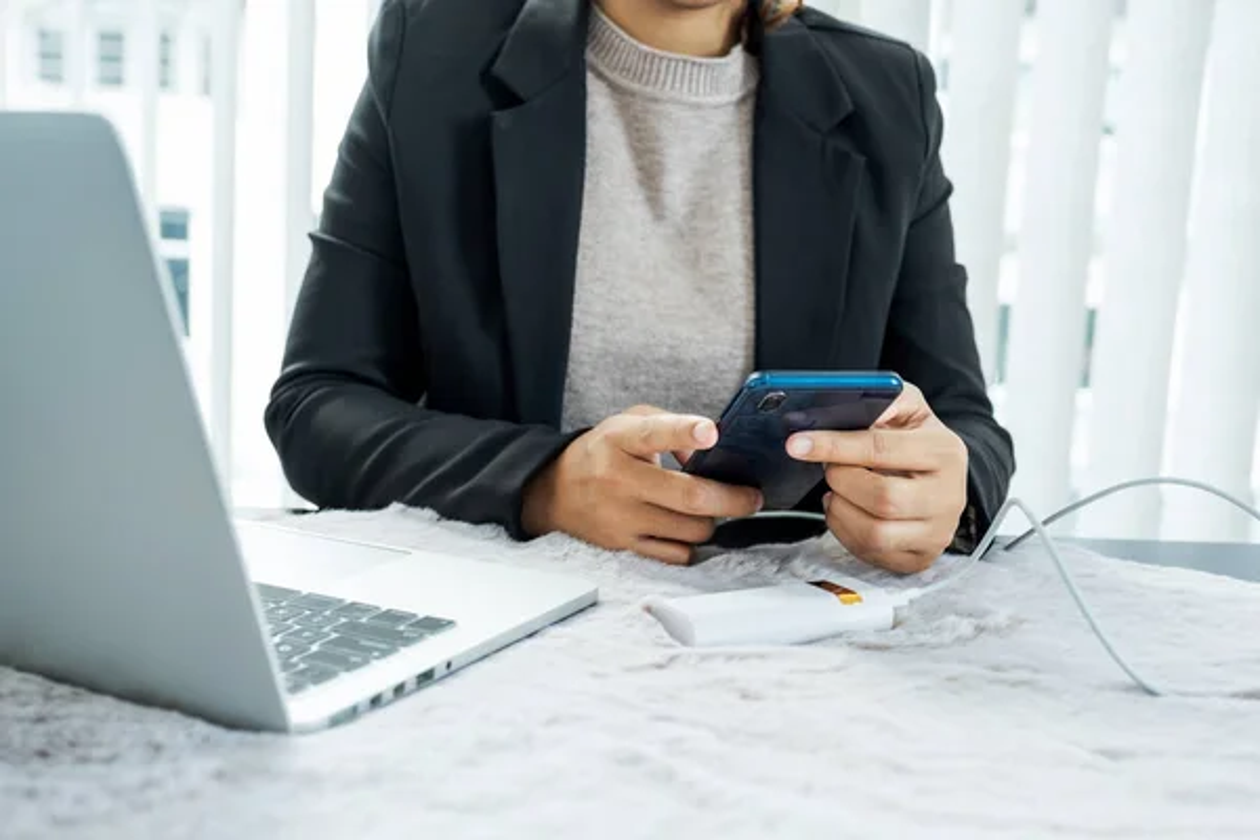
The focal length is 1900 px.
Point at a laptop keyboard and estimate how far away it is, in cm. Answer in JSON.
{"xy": [337, 635], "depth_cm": 90.8}
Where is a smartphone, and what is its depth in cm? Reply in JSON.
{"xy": [786, 418], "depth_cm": 102.8}
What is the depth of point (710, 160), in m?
1.499
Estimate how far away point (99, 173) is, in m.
0.728
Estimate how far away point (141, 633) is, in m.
0.813
